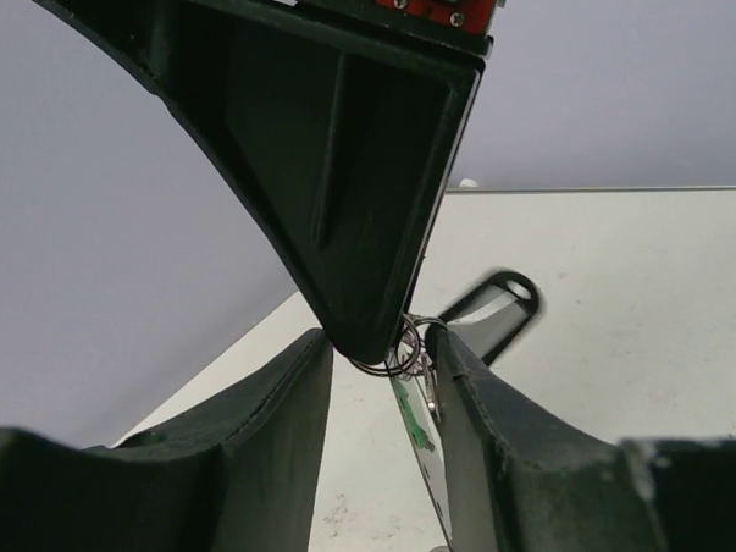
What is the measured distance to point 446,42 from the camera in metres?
0.09

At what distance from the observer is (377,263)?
0.413ft

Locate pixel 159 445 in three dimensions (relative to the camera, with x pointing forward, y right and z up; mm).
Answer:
(69, -27, -22)

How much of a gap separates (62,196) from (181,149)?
0.500ft

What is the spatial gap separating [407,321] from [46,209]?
0.61 m

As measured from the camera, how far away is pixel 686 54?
58.6 cm

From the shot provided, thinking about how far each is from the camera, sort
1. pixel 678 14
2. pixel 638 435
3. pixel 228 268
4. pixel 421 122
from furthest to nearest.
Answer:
pixel 228 268 → pixel 678 14 → pixel 638 435 → pixel 421 122

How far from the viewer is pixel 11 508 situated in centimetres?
3.6

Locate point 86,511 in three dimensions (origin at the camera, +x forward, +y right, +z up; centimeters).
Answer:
(4.3, -2.3, -1.9)

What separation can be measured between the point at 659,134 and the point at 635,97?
5.8 centimetres

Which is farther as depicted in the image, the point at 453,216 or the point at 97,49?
the point at 453,216

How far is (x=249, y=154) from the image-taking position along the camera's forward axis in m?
0.12

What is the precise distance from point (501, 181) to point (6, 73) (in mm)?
678

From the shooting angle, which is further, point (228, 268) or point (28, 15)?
point (228, 268)

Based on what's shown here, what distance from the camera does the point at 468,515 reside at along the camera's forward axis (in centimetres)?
8.1

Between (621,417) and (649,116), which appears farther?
(649,116)

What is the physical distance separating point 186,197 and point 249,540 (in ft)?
2.28

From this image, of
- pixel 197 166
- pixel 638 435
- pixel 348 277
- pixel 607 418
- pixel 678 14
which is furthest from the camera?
pixel 197 166

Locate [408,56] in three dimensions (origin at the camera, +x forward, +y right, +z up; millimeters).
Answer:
(91, 7, 38)

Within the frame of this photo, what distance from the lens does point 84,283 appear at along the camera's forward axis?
2.126ft

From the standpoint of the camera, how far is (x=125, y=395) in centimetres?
69.5

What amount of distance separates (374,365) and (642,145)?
2.224ft

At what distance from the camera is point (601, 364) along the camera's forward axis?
43.7 centimetres
